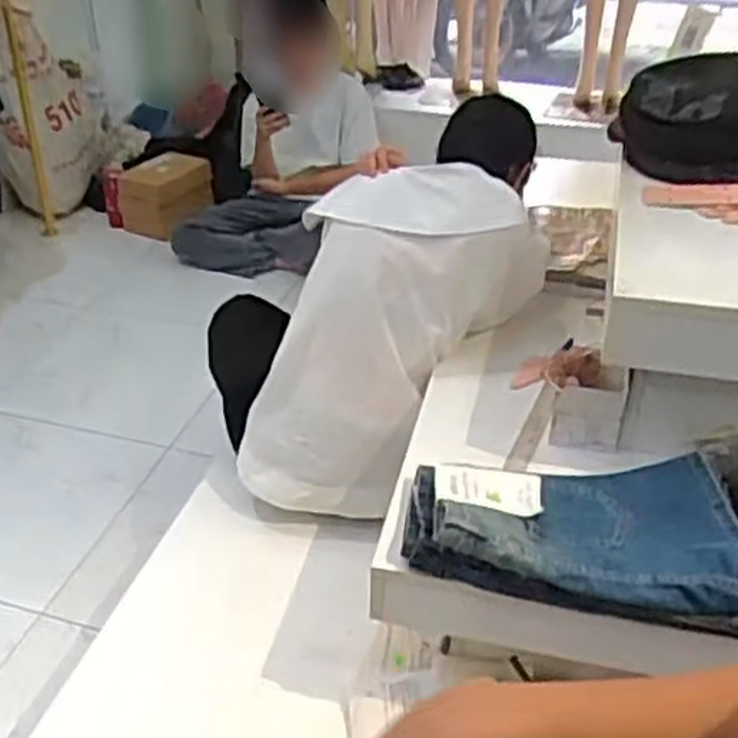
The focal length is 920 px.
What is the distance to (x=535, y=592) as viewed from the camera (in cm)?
109.4

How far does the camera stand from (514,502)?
3.844ft

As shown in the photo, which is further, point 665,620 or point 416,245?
point 416,245

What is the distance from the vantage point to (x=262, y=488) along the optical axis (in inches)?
62.26

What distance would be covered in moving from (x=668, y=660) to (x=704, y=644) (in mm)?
45

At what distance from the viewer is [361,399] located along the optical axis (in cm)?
150.1

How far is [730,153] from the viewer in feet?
4.613

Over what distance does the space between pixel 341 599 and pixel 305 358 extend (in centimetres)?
40.2

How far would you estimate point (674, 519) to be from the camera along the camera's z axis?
3.826ft

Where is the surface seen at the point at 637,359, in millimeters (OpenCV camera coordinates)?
(324, -9, 1162)

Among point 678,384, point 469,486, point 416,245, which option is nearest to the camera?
point 469,486

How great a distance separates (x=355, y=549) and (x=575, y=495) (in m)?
0.524

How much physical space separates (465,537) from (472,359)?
1.683ft

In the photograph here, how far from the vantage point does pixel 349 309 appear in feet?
4.813

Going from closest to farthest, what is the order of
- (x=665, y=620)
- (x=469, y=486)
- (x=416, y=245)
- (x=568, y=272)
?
(x=665, y=620), (x=469, y=486), (x=416, y=245), (x=568, y=272)

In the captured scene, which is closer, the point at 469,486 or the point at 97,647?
the point at 469,486

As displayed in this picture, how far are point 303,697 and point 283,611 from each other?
14.9cm

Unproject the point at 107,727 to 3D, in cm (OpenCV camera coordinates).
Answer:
(-36.3, 50.0, 123.1)

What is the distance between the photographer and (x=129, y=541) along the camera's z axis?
1968 mm

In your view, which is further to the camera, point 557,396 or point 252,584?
point 252,584

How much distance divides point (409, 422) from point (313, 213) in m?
0.395

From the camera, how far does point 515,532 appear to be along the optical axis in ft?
3.632

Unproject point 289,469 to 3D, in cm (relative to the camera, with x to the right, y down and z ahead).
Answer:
(-13.7, 17.3, 156.4)
